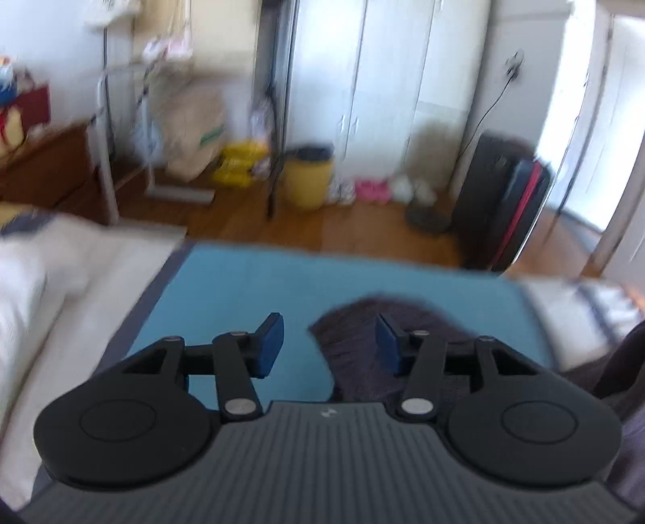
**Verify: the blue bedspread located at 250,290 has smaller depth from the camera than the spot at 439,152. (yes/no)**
yes

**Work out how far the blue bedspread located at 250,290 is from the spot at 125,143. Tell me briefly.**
Around 1.5 m, point to point.

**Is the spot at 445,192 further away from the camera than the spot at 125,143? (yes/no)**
yes

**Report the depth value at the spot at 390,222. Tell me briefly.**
Roughly 1.4 m from the viewpoint.

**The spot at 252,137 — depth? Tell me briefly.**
It's 1.5 m away.

